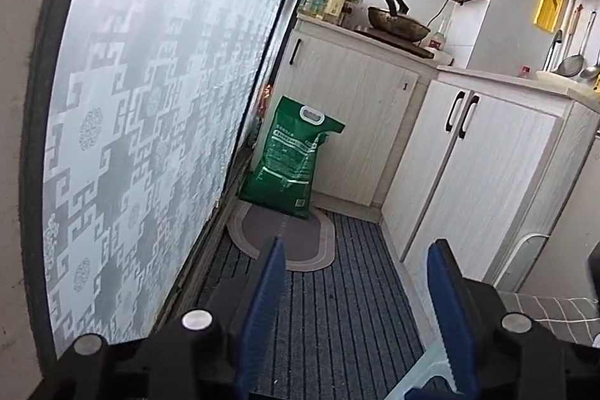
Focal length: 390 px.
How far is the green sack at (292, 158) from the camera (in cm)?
149.1
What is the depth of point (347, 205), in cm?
163.4
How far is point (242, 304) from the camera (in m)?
0.083
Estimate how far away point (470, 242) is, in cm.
88.1
